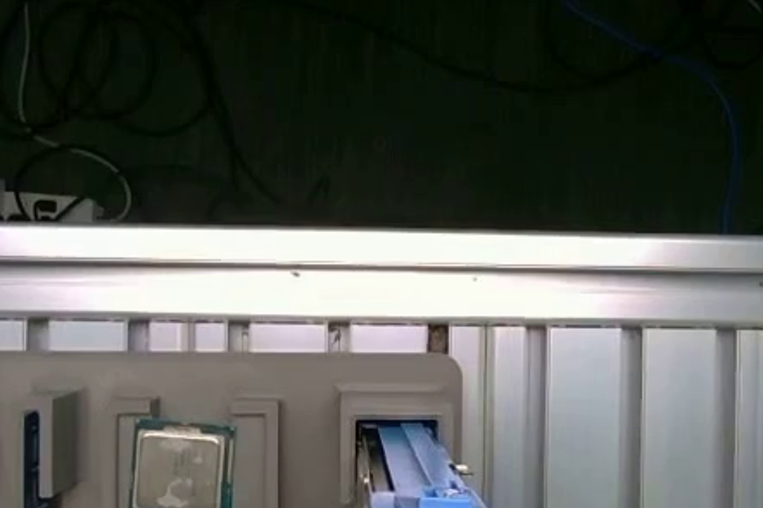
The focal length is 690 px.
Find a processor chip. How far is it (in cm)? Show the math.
Position in the image: (182, 460)
Opposite edges: (132, 469), (229, 474)
Span in the image = sqrt((229 - 132)**2 + (474 - 469)**2) = 97 px
True span ~ 3.5 cm
Distance = focal length * true span / span in the image = 690 * 3.5 / 97 = 24.9 cm
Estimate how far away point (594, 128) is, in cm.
111.3
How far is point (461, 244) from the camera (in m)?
0.28
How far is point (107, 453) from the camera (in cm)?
25.3
